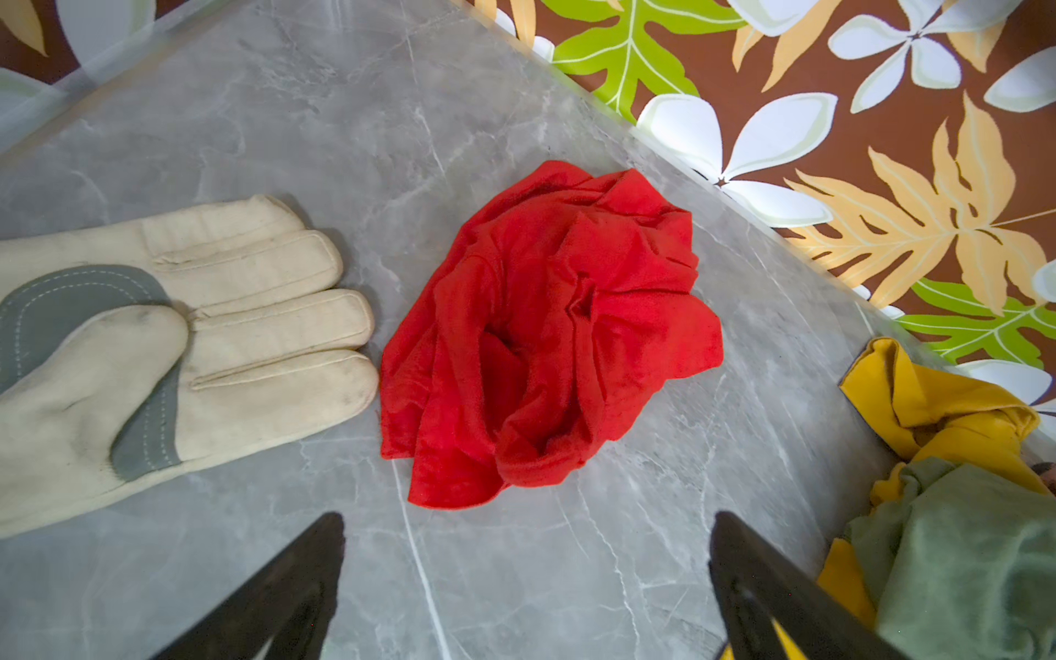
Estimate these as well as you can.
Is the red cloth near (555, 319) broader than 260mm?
No
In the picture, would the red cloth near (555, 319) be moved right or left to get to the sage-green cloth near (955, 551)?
right
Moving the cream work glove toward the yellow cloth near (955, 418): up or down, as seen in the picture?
down
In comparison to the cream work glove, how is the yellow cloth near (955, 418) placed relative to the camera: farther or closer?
farther
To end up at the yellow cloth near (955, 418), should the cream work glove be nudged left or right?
right
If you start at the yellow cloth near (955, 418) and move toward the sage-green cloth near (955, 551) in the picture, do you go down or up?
down
